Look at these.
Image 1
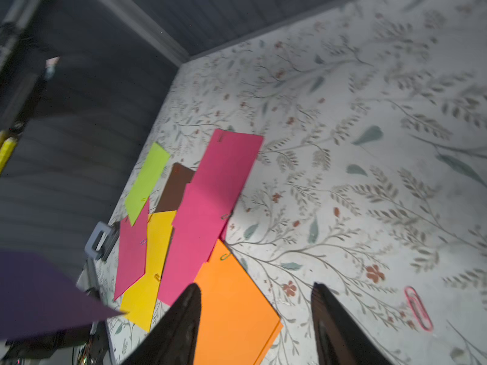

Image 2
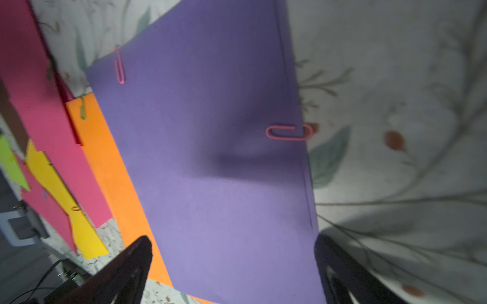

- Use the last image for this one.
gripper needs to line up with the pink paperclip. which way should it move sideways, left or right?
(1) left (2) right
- (1) left
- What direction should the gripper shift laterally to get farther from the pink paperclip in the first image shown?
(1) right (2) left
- (2) left
